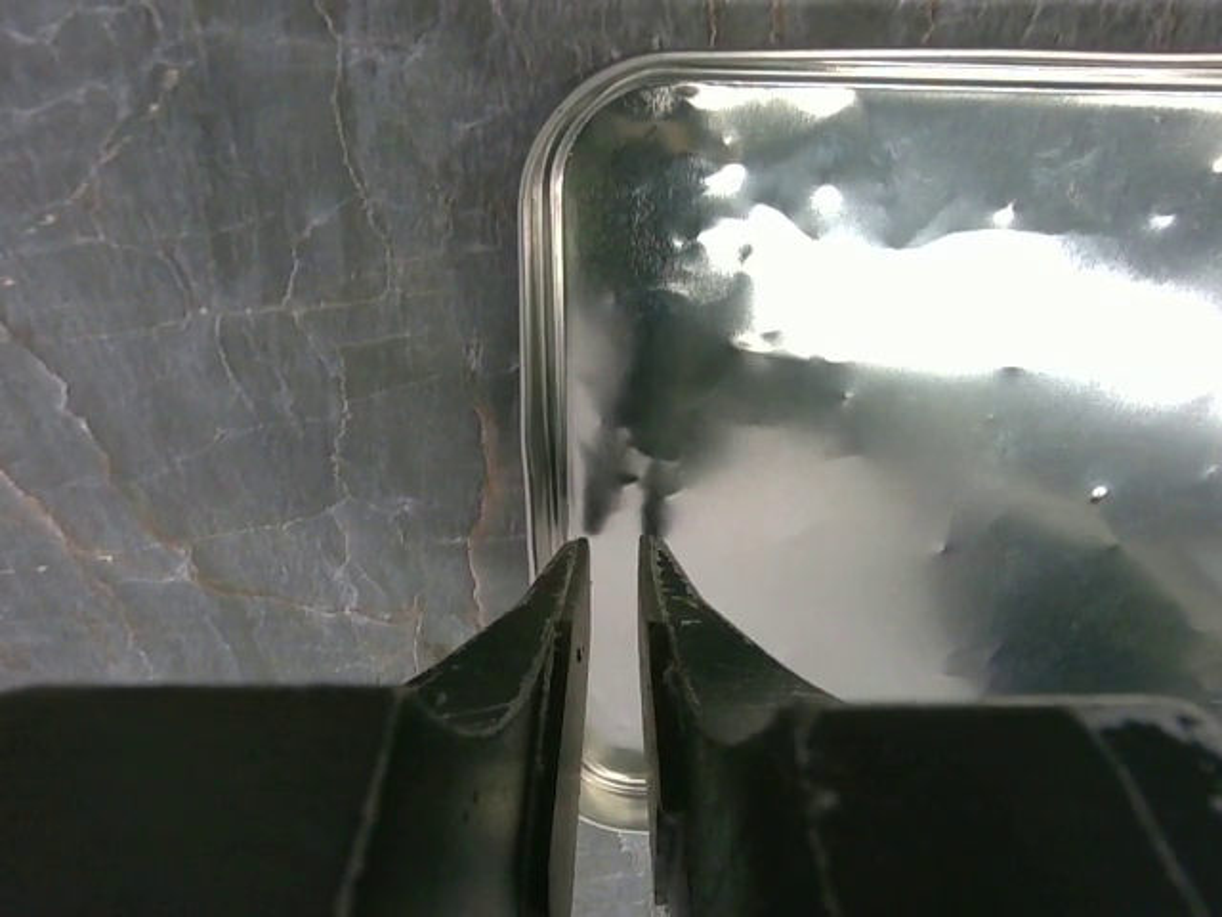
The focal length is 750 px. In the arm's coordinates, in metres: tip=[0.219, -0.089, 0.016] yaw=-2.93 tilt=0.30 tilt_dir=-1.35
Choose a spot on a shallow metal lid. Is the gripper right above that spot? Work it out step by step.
Shallow metal lid: pixel (917, 308)
Spot straight below the gripper: (613, 529)
Gap right in the picture ≈ 0.053 m
Gap up in the picture ≈ 0.048 m
Picture right, in the arm's axes = (cos(yaw), sin(yaw)) = (cos(-2.93), sin(-2.93)) = (-0.978, -0.210)
Picture up, in the arm's axes = (-sin(yaw), cos(yaw)) = (0.210, -0.978)
Move = gap right × picture right + gap up × picture up = 0.053 × (-0.978, -0.210) + 0.048 × (0.210, -0.978) = (-0.042, -0.058) m
Goal = tip + move = (0.219, -0.089) + (-0.042, -0.058) = (0.177, -0.147) m
Length of the move = √((-0.042)² + (-0.058)²) = 0.072 m
Lined up (within 0.02 m)? 0.072 ≥ 0.02, so no
